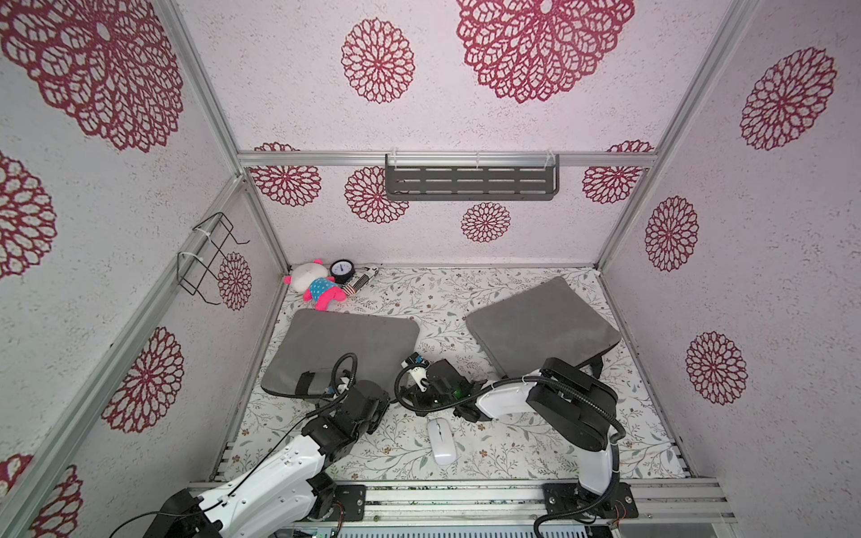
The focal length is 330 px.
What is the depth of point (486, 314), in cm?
106.7
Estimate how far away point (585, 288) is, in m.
1.18
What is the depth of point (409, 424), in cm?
87.4
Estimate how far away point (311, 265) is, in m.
1.16
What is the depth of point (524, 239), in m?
1.20
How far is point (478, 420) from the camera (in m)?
0.71
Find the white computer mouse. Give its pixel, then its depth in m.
(443, 445), 0.821 m
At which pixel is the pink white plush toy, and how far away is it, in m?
(313, 279), 1.109 m
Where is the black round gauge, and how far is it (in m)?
(343, 270), 1.196 m
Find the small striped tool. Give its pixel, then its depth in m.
(349, 288), 1.125 m
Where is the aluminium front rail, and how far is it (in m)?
(389, 501), 0.768 m
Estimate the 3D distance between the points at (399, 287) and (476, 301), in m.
0.27
